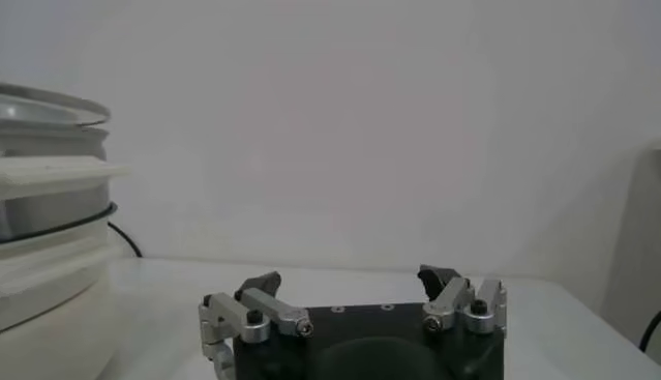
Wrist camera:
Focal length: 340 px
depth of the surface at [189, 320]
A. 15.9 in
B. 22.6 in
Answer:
A
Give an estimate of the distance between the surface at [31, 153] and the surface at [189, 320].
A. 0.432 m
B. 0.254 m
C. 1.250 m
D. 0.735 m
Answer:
B
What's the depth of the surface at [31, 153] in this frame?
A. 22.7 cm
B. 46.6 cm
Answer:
A
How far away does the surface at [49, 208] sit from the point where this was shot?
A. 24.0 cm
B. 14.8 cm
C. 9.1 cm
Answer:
A
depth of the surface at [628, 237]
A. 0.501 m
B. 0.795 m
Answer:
A
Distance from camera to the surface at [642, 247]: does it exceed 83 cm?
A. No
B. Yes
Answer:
A
